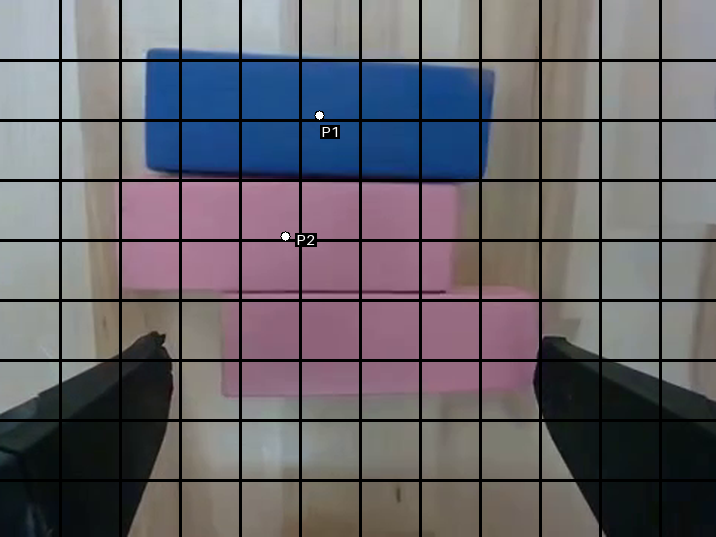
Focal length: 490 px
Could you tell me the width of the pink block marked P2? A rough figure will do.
~24 millimeters
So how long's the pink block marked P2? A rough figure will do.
~74 millimeters
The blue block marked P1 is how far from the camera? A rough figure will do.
~103 millimeters
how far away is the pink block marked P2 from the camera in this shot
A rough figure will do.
~105 millimeters
